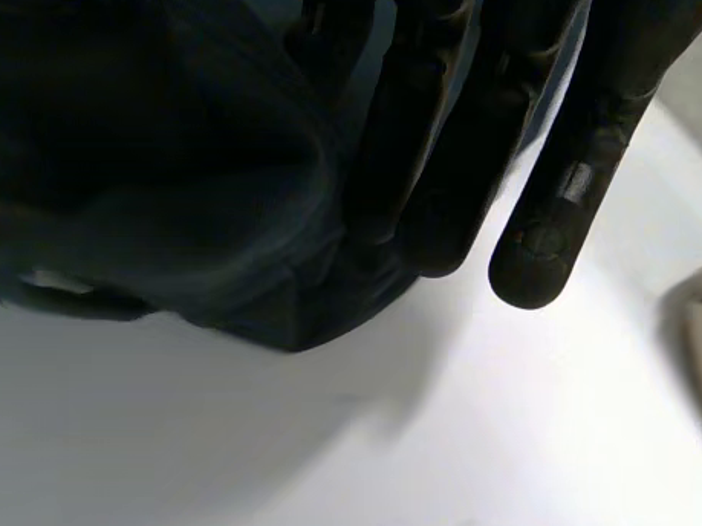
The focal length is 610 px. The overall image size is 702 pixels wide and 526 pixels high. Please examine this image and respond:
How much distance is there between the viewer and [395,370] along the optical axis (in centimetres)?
15.8

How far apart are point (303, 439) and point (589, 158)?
8.3cm

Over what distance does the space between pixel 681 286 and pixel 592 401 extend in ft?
0.488

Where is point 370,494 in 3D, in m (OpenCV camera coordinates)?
(0.004, 0.052, 0.132)

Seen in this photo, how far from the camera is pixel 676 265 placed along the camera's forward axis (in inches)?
13.21

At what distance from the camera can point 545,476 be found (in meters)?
0.169

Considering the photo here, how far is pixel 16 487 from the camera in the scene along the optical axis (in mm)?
95

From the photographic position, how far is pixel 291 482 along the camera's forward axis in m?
0.123

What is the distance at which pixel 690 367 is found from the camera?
265 millimetres

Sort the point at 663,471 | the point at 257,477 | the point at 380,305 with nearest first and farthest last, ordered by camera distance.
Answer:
the point at 257,477 → the point at 380,305 → the point at 663,471

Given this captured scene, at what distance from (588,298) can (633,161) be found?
0.201m

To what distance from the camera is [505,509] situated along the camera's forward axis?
153 millimetres

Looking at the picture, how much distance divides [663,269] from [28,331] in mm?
305

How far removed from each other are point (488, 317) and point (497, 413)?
0.036 metres

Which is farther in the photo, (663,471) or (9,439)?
(663,471)

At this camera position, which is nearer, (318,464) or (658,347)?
(318,464)

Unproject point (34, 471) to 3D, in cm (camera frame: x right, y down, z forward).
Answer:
(-5.3, 3.5, 9.8)

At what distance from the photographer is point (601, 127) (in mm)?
117

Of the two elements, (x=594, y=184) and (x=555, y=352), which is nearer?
(x=594, y=184)

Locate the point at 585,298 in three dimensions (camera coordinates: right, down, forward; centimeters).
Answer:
(9.5, 1.5, 24.4)

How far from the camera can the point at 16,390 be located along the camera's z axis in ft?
0.340

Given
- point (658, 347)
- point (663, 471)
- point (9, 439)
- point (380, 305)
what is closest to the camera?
point (9, 439)

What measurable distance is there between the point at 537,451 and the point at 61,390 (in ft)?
0.424
